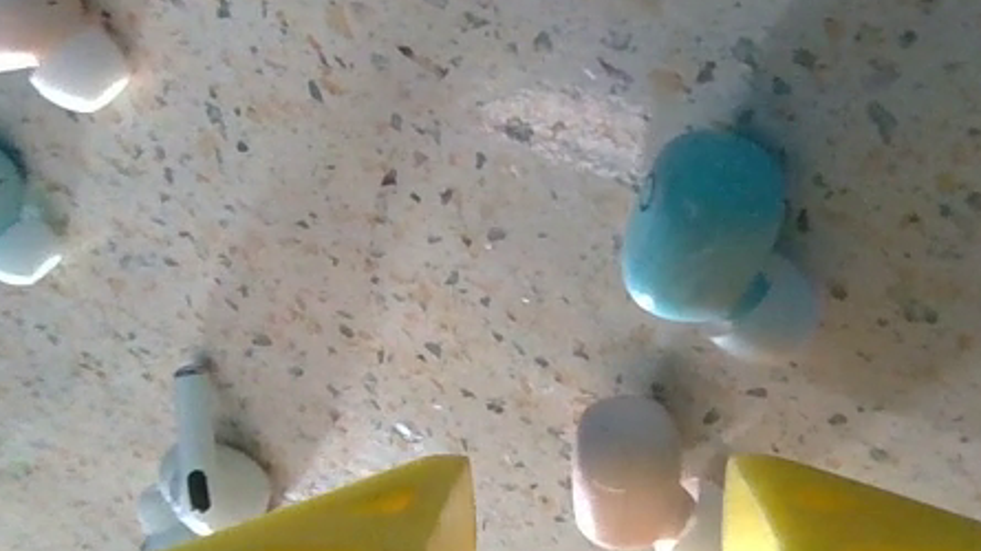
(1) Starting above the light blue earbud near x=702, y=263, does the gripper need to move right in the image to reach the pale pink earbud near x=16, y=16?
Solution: No.
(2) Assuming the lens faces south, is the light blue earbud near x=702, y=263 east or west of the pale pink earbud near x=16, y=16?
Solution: West.
